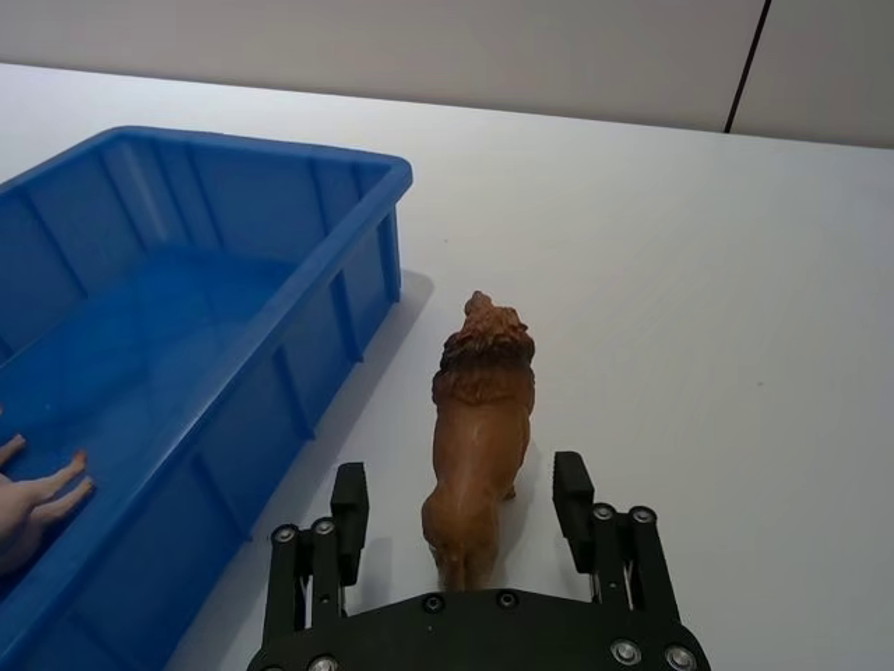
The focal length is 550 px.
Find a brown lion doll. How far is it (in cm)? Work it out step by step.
Position in the image: (478, 435)
Endpoints: (433, 437), (528, 445)
Apparent size = √((528 − 433)² + (445 − 437)²) = 95 px
Physical size ≈ 3.0 cm
Distance = focal length × physical size ÷ apparent size = 550 × 3.0 ÷ 95 = 17.4 cm
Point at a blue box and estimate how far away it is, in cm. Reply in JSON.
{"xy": [253, 144], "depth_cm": 28.1}
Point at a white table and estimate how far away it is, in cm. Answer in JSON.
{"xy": [699, 252], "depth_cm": 32.6}
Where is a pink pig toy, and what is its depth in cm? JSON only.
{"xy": [28, 489], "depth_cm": 18.8}
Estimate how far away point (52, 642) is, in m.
0.122
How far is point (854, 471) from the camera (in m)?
0.213
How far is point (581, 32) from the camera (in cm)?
43.9
